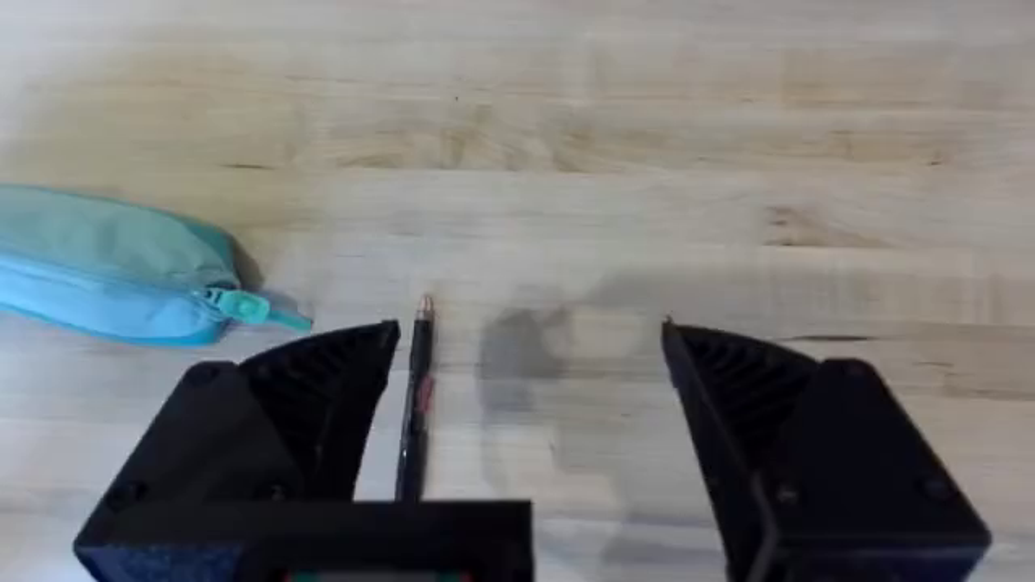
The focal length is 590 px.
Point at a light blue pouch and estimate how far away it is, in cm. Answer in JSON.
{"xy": [117, 269], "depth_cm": 32.6}
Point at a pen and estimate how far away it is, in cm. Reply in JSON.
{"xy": [418, 390], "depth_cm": 38.8}
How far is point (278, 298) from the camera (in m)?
0.41
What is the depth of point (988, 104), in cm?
38.1
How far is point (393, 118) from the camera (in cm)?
41.1
